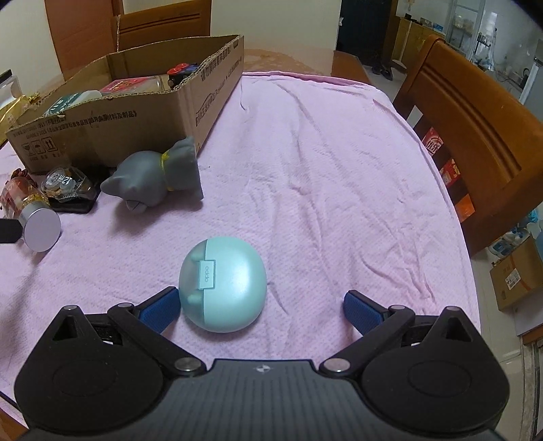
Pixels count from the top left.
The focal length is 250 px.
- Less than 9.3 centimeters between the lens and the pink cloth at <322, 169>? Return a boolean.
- false
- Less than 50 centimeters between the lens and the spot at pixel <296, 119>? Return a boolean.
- true
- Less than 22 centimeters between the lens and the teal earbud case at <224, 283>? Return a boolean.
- true
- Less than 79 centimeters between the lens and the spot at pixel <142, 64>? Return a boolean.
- true
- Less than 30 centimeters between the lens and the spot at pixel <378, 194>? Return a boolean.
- true
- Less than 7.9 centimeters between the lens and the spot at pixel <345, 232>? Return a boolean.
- false
